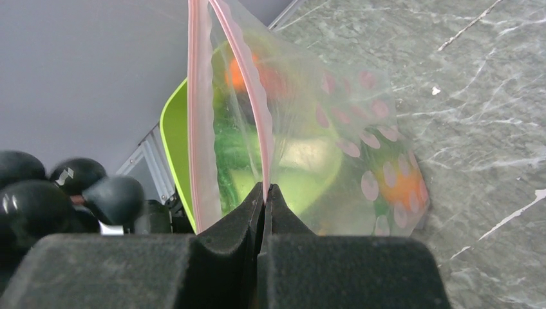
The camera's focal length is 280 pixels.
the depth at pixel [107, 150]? 67.6 centimetres.
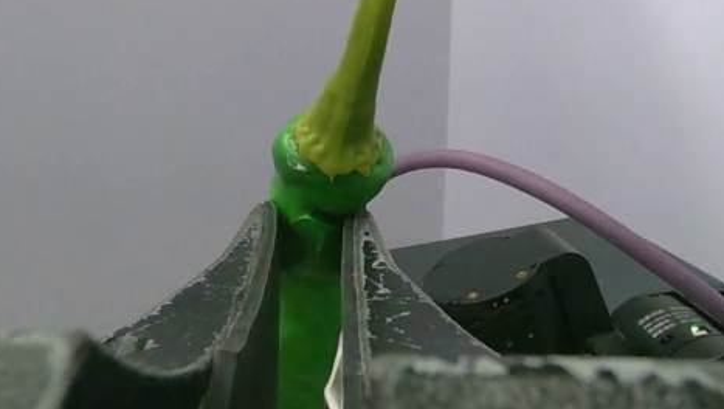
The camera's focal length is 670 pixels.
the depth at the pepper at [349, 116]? 12.7 centimetres.
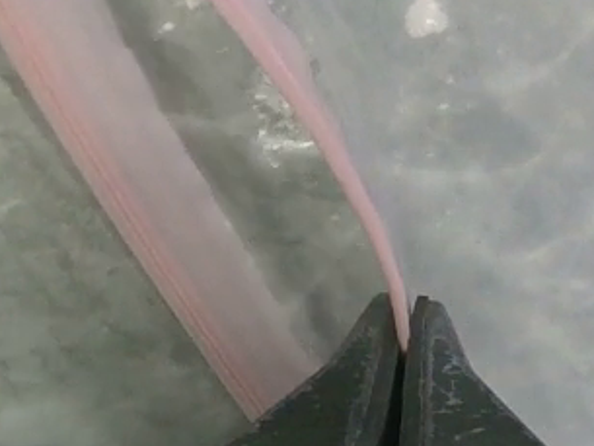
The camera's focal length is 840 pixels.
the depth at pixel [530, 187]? 18.6 centimetres.
